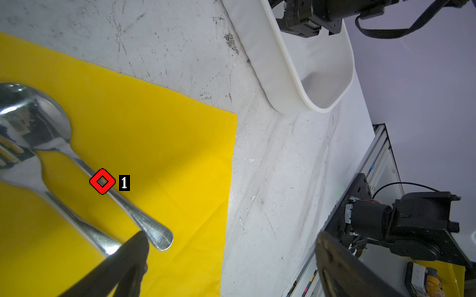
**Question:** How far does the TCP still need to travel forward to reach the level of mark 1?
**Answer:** The fingertips would come level with mark 1 after a forward move of 2 in.

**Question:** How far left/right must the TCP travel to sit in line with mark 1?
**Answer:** To line the gripper up with mark 1, it needs to move 4 in to the left.

